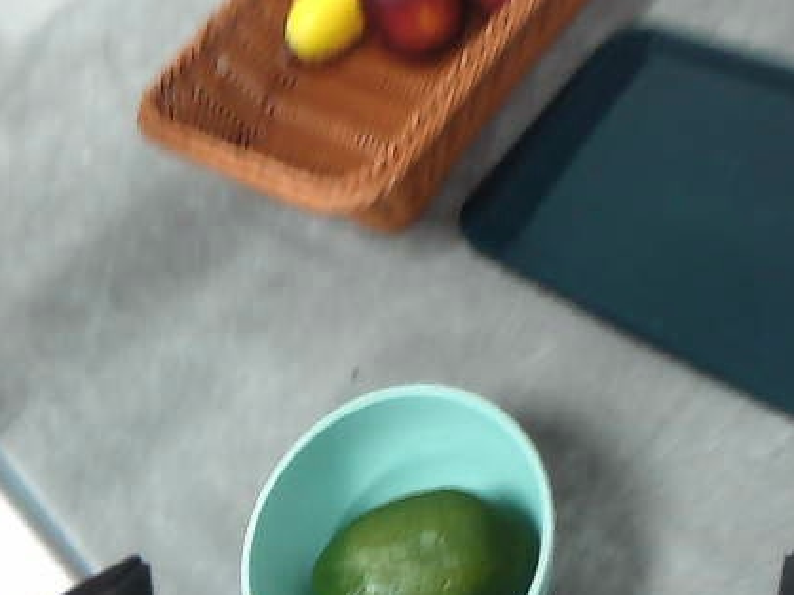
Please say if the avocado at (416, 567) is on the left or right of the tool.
left

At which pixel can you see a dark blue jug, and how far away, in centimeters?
dark blue jug not visible

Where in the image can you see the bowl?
(301, 502)

